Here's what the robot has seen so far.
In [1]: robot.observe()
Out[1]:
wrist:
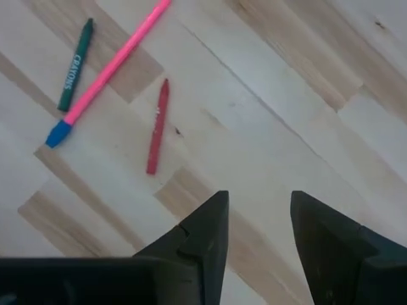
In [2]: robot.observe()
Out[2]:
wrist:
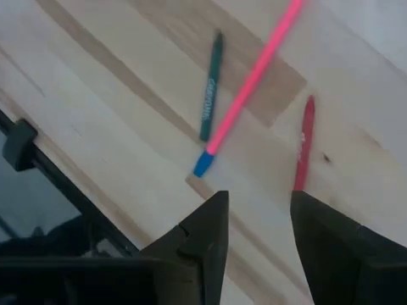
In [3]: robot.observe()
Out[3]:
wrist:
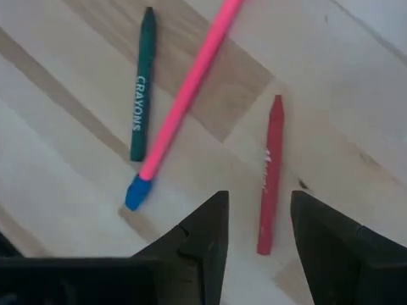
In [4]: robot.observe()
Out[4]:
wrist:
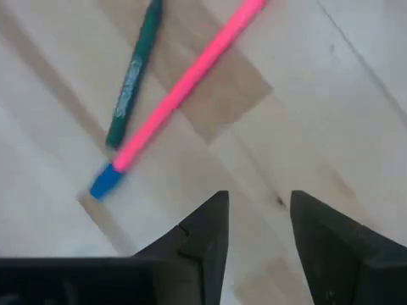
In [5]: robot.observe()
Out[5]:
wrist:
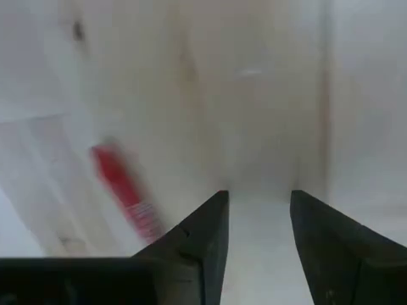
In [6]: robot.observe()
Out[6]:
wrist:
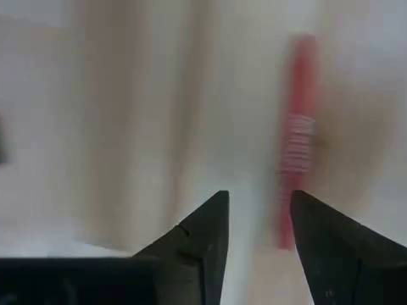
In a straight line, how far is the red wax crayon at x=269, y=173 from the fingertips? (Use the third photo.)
~4.3 centimeters

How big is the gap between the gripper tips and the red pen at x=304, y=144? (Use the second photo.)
~11.6 centimeters

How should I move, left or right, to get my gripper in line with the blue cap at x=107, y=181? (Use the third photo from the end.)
Left

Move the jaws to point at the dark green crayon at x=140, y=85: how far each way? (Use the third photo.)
Left: 6.4 centimeters, up: 3.8 centimeters

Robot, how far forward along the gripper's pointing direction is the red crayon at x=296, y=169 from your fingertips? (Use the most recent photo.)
~1.0 centimeters

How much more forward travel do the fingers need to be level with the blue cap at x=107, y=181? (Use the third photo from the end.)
~4.3 centimeters

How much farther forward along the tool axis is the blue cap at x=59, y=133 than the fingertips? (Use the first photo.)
~12.9 centimeters

